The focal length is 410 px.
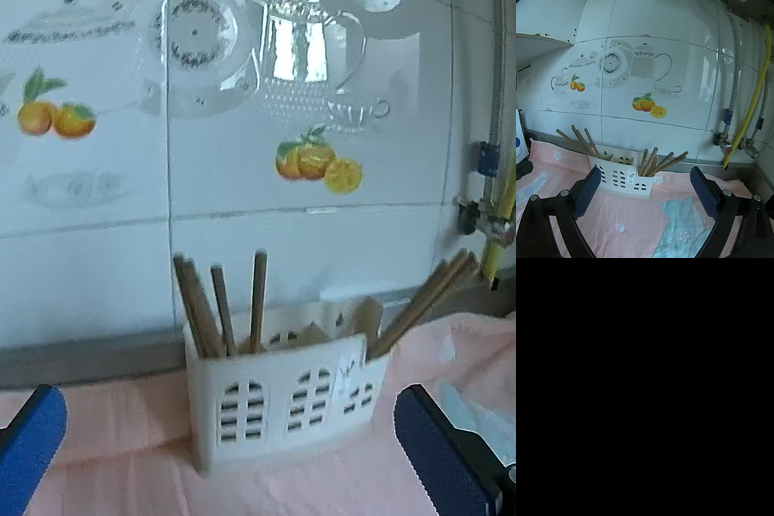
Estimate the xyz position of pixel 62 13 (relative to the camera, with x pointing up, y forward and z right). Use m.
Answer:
(0.199, 0.259, -0.152)

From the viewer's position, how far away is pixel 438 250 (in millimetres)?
502

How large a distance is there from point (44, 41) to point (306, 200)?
0.930 feet

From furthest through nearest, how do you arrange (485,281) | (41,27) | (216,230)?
1. (485,281)
2. (216,230)
3. (41,27)

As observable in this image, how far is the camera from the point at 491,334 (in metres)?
0.52

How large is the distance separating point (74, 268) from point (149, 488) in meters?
0.21

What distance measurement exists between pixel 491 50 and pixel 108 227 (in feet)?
1.70

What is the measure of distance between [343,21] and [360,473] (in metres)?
0.45

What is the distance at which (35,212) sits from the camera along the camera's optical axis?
30.8cm

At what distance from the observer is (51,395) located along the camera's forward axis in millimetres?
96

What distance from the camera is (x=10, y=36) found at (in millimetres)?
249

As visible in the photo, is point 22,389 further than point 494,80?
No

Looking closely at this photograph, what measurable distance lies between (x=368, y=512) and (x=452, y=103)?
1.489 feet

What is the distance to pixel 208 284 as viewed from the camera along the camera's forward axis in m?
0.39

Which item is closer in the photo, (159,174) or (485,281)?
(159,174)

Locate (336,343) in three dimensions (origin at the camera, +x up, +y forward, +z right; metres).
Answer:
(-0.071, 0.331, 0.066)

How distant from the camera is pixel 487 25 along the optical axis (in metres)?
0.42

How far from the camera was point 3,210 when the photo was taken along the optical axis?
0.968ft

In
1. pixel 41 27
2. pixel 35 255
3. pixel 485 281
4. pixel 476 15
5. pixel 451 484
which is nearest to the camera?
pixel 451 484

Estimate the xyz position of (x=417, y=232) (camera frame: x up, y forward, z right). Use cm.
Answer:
(3.2, 47.6, 19.5)

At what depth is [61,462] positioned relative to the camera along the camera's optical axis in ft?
1.08

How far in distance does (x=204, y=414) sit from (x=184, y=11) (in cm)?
34.0
